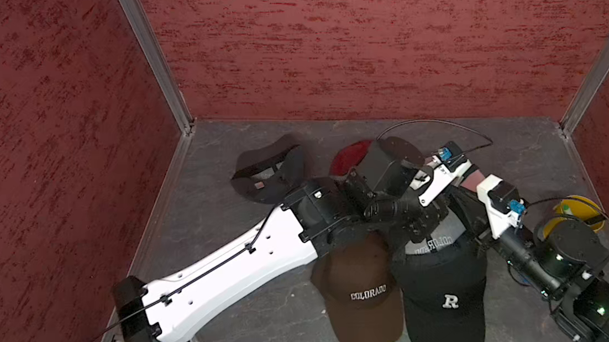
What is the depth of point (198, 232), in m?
0.996
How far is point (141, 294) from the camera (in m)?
0.420
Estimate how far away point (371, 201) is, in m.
0.476
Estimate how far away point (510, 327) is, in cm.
85.4
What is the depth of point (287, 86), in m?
1.161
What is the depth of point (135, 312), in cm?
40.4
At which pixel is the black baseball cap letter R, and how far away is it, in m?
(450, 320), 0.848 m
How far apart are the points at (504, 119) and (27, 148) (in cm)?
116.8
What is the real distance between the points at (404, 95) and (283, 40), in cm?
38.2
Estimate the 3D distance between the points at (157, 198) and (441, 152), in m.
0.900
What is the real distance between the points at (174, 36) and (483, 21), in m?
0.792
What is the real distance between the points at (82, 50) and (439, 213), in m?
0.776
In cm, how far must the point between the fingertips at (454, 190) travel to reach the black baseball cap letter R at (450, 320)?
34.9
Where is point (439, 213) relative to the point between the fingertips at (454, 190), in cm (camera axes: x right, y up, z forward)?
-4.5, -2.4, -9.7
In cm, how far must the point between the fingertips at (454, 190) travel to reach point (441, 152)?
14.9
